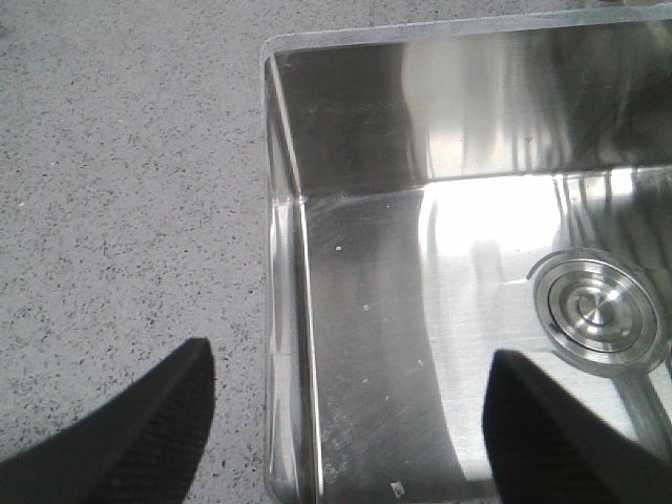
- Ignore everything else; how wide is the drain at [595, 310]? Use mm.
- 114 millimeters, roughly.
